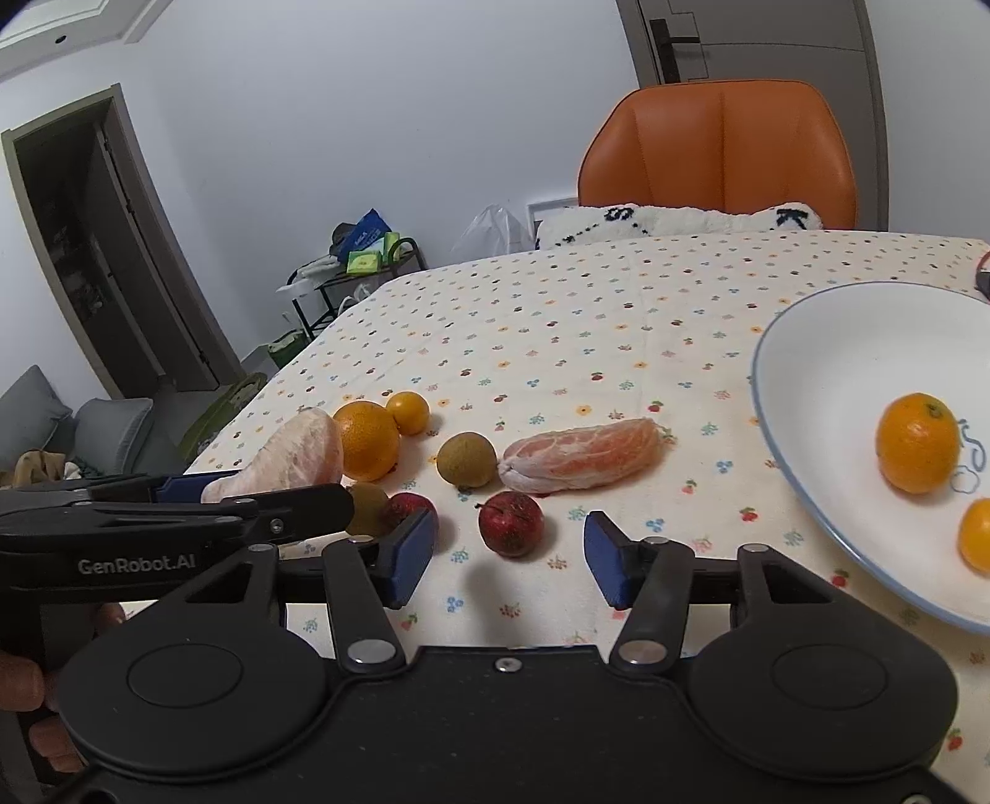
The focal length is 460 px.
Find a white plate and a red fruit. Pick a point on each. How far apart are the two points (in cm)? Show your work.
White plate: pixel (854, 347), depth ≈ 18.5 cm
Red fruit: pixel (510, 520), depth ≈ 16.9 cm
Offset in the image plane ≈ 19.0 cm
Depth offset = 18.5 − 16.9 = 1.6 cm
Straight-line distance = √(offset in the image plane² + depth offset²) = √(19.0² + 1.6²) = 19.1 cm
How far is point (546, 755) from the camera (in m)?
0.040
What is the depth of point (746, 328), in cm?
25.5
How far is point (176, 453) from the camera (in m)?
1.299
